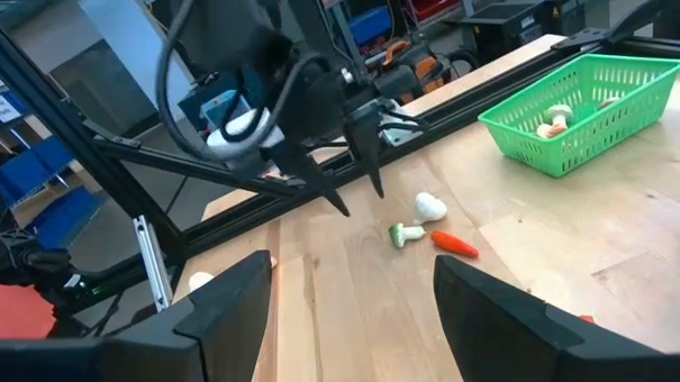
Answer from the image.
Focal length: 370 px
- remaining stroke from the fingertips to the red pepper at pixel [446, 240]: 9.2 inches
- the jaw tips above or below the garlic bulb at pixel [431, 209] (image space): below
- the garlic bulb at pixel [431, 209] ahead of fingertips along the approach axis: 10.9 inches
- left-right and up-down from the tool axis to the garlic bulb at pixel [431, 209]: right: 4.3 inches and down: 3.6 inches
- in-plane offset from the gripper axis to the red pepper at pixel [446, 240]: right: 4.6 inches and down: 4.3 inches
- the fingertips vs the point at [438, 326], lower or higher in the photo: higher
